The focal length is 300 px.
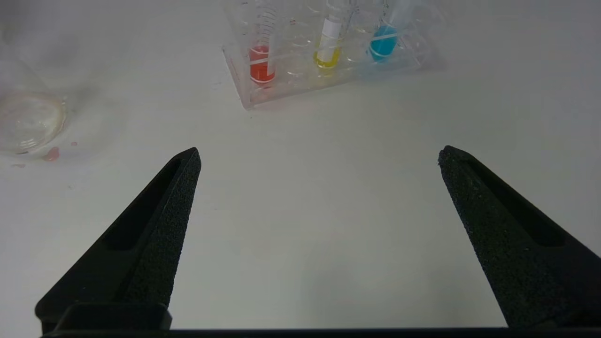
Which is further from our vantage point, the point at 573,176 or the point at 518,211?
the point at 573,176

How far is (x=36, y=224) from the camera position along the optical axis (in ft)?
0.872

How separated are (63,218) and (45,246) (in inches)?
1.00

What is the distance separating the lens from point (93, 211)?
278mm

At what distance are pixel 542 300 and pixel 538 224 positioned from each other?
0.020 meters

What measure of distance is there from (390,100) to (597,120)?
1.025 ft

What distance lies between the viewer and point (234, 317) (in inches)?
10.38

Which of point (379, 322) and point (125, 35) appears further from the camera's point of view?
point (125, 35)

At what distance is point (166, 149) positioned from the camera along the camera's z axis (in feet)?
1.017

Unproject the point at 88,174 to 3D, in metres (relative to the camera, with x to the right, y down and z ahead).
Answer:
(-0.200, 0.007, 0.289)

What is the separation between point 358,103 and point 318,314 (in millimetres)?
239

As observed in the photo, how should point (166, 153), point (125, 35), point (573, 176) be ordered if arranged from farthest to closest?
point (573, 176), point (125, 35), point (166, 153)

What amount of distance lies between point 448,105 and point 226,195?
0.303 meters

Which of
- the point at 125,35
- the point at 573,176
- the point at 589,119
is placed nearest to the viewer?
the point at 125,35

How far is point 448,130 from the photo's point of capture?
0.378m

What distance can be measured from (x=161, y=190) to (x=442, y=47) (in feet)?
1.485

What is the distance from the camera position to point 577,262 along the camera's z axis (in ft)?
0.229

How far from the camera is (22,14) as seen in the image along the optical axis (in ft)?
1.104

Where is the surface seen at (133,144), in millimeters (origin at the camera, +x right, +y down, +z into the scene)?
(-167, -23, 306)

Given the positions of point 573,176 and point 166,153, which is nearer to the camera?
point 166,153

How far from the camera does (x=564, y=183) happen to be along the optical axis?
14.83 inches

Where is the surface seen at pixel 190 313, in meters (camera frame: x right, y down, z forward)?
(-0.092, 0.127, 0.259)

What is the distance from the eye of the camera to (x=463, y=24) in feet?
1.485
